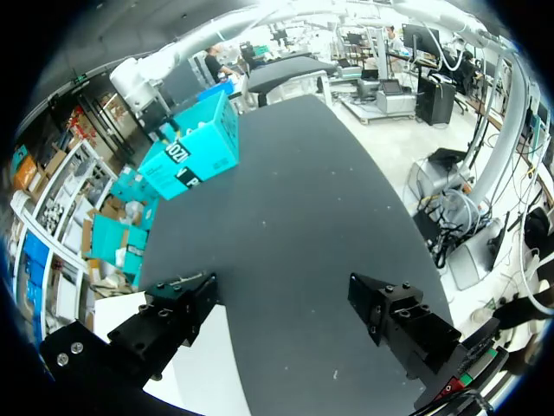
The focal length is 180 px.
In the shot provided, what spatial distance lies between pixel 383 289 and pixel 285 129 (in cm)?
58.0

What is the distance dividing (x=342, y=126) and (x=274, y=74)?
3.894 feet

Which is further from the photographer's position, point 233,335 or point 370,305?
point 233,335

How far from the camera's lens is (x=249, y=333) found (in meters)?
0.254

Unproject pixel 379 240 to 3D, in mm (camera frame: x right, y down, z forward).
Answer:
(166, 47, 281)

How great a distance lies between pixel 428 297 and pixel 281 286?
0.251 meters

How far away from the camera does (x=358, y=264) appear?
0.270 metres

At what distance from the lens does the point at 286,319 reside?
0.254 metres

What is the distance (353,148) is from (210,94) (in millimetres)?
1415

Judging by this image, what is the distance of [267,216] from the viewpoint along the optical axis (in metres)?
0.379

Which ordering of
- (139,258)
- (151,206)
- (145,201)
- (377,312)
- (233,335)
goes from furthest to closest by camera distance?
(145,201)
(151,206)
(139,258)
(233,335)
(377,312)

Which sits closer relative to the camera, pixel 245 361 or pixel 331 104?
pixel 245 361

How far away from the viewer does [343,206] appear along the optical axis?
33.9 centimetres

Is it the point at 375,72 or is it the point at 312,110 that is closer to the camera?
the point at 312,110

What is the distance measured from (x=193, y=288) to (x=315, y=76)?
4.926 ft

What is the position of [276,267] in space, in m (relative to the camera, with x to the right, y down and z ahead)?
(-0.010, 0.094, 0.310)

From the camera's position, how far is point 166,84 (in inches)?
47.19

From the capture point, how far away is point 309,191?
1.257 ft

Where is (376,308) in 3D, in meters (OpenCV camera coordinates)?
(0.045, 0.046, 0.072)

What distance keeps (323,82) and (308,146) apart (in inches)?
43.49

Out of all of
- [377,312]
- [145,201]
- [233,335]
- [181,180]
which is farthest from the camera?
[145,201]

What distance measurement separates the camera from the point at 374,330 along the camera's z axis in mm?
69

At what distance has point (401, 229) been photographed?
0.277 metres
